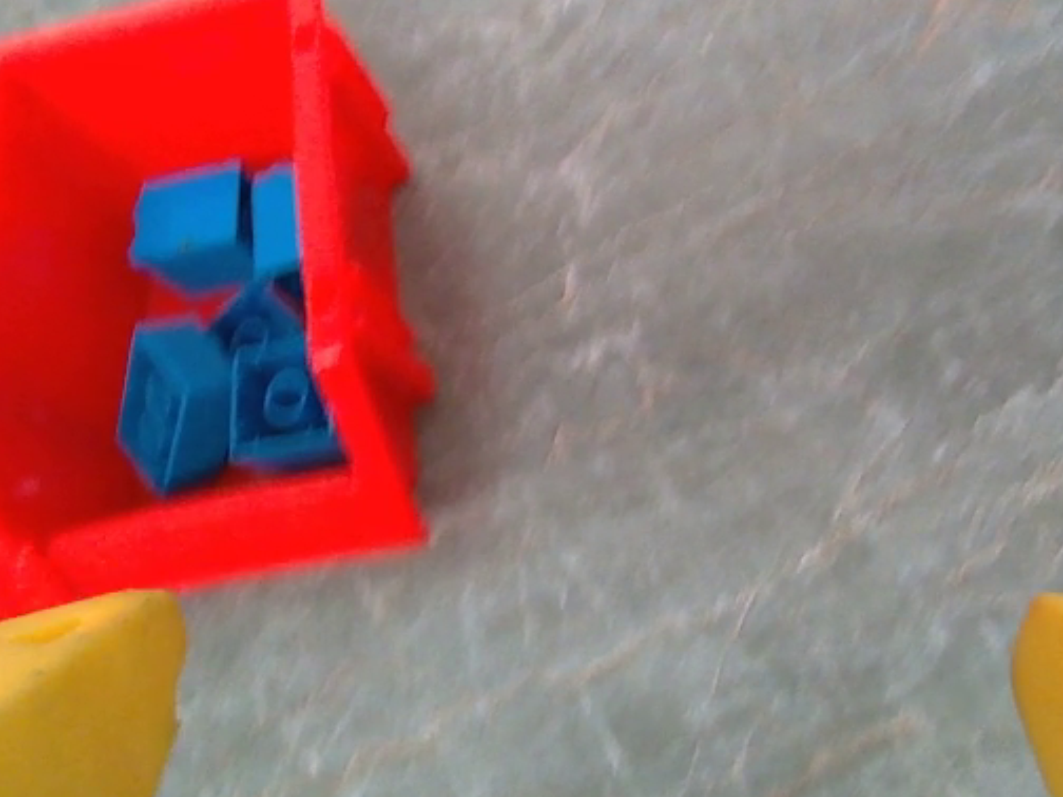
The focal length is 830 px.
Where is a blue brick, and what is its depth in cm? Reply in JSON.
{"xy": [275, 188], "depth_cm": 28.2}
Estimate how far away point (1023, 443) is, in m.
0.243
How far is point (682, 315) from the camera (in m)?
0.277
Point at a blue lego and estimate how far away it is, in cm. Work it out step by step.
Location: (195, 216)
Edge pixels: (190, 169), (190, 294)
Size in the image = 294 - 169 = 125 px
Real size ~ 4.5 cm
Distance = focal length * real size / size in the image = 830 * 4.5 / 125 = 29.9 cm
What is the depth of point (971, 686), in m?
0.221
